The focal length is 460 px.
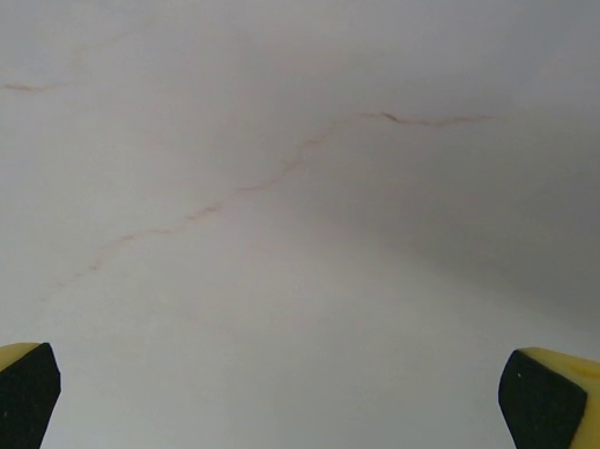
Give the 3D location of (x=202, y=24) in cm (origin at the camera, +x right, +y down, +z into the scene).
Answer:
(-5.3, -10.9, 24.0)

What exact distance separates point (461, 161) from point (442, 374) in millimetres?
95

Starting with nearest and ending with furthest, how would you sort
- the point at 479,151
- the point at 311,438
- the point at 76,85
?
the point at 311,438 < the point at 479,151 < the point at 76,85

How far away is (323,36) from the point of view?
0.233m

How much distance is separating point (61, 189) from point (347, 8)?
0.579ft

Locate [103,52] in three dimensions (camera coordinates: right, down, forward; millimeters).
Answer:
(-109, -96, 242)

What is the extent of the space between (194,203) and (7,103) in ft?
0.418

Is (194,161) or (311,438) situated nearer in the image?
(311,438)

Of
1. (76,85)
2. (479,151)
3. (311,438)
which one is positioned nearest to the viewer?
(311,438)

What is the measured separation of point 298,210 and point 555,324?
119 millimetres

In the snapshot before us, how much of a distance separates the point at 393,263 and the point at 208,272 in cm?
8.5

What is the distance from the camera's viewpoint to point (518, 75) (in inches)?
8.68

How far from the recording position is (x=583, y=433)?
7.5 cm

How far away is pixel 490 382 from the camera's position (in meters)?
0.193

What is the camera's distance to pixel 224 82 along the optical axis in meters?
0.232

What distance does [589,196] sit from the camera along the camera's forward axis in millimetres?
206

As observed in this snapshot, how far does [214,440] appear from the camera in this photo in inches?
7.71

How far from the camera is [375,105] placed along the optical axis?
0.223m

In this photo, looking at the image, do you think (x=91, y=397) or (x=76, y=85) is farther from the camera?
(x=76, y=85)

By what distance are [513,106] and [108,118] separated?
0.203m

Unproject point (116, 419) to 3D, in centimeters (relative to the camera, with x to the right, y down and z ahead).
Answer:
(-8.2, 8.7, 20.0)

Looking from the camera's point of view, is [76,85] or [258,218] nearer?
[258,218]

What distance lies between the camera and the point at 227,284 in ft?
0.689
